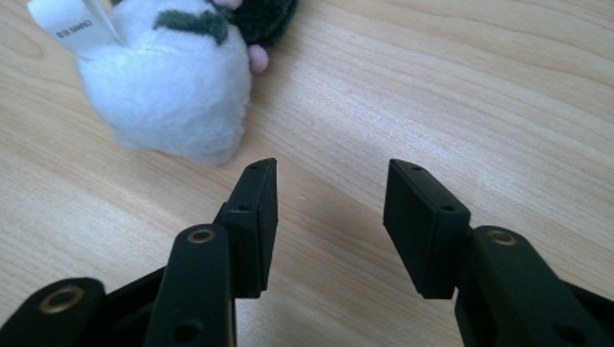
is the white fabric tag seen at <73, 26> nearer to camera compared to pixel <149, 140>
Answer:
yes
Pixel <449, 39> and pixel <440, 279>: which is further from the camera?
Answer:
pixel <449, 39>
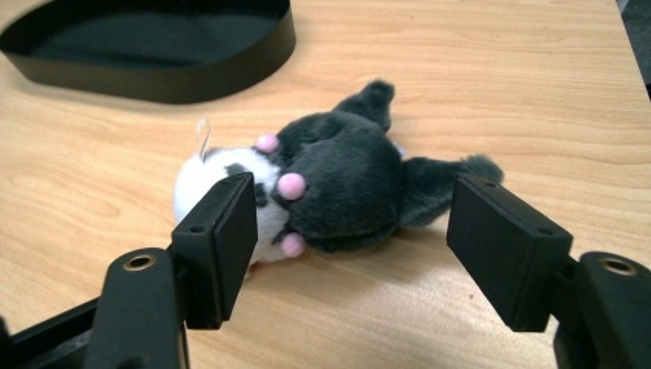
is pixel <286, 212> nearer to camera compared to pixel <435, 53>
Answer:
yes
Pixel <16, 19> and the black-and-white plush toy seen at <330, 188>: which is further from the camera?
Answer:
pixel <16, 19>
